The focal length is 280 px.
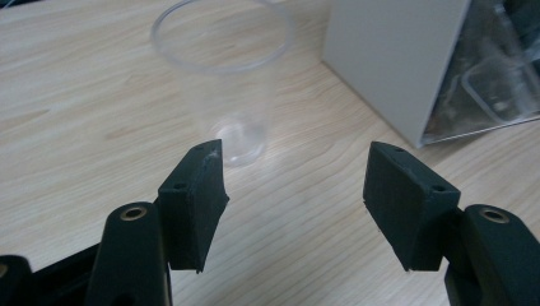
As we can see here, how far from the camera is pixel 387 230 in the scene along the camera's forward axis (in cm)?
8.9

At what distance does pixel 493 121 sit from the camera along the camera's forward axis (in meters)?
0.168

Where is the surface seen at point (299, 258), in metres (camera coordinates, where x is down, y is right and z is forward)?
(0.063, 0.018, 0.166)

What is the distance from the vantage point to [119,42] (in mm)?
284

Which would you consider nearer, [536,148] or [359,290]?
[359,290]

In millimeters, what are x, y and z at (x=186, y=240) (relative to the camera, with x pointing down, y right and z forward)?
(23, -23, 75)

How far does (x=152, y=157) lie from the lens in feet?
0.674

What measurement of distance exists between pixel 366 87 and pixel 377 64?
0.96 inches

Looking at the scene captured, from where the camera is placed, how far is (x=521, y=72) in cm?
15.0

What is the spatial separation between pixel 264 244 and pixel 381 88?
0.149 metres

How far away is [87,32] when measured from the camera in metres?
0.294

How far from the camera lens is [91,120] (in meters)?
0.224

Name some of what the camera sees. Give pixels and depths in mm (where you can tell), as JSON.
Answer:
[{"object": "white box", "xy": [387, 58], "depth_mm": 201}, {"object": "clear plastic cup", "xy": [222, 77]}]

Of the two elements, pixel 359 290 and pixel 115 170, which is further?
pixel 115 170

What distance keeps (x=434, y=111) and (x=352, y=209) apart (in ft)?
0.291

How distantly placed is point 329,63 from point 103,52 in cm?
22.3

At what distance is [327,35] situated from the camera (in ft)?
0.820

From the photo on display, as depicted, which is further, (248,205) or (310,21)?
(310,21)
